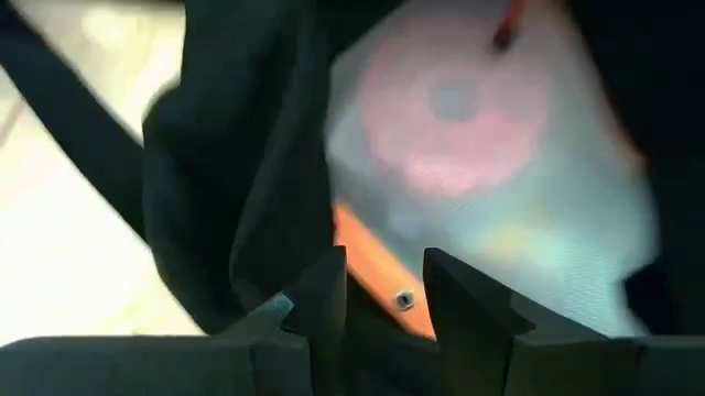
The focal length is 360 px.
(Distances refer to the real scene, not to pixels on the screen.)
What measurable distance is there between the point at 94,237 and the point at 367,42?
239 mm

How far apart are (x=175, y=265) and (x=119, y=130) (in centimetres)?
10.8

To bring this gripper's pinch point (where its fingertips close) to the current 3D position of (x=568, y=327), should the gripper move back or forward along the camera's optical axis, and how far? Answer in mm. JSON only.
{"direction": "back", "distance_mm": 49}

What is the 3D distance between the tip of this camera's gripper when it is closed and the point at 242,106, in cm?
15.3

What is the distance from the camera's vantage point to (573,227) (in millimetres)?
266

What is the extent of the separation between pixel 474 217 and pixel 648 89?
153 mm

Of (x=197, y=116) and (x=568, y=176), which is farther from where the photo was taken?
(x=568, y=176)

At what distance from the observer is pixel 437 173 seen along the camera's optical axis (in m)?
0.262

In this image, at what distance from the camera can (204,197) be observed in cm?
22.4

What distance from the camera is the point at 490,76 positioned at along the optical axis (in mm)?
264

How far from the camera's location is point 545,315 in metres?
0.065

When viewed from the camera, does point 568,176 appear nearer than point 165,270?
No

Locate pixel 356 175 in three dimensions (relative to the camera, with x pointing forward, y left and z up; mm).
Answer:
(260, -1, 19)

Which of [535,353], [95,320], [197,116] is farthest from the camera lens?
[95,320]

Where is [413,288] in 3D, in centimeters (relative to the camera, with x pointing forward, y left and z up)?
(26.2, -4.3, -6.4)

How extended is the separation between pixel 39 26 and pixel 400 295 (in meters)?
0.309

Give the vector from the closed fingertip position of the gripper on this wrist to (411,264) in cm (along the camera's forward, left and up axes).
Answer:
(15.2, -3.1, -2.7)

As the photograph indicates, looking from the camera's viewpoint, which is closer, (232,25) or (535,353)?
(535,353)

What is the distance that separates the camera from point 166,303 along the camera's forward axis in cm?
26.0

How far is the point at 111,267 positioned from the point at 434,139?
249 millimetres

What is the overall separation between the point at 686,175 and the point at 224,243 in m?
0.326

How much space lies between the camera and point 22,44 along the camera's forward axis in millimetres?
221

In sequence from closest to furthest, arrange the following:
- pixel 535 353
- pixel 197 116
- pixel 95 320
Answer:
1. pixel 535 353
2. pixel 197 116
3. pixel 95 320

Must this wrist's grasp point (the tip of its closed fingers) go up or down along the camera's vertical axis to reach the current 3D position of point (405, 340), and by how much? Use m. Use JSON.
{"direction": "down", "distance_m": 0.080}

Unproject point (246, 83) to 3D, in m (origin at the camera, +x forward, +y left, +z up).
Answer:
(0.214, 0.066, 0.071)

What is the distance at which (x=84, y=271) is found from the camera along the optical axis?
0.246 metres

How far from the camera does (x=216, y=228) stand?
229 mm
